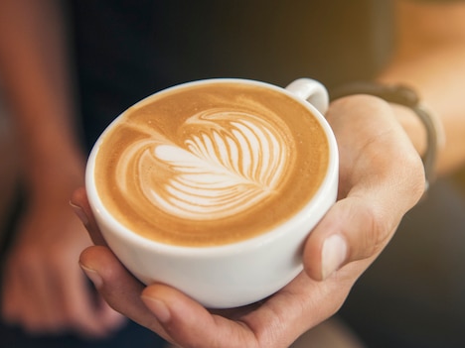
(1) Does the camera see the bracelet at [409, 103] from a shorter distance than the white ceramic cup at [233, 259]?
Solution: No
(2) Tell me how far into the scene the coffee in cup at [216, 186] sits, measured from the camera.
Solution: Depth: 352 millimetres.
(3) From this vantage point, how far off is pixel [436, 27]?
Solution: It's about 570 millimetres away.
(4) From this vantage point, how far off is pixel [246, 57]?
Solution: The depth is 562 millimetres.
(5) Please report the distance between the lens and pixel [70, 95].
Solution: I'd say 615 millimetres.
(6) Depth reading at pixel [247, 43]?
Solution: Roughly 557 millimetres.
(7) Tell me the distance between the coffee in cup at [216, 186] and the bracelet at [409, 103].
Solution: Straight line: 142 millimetres.
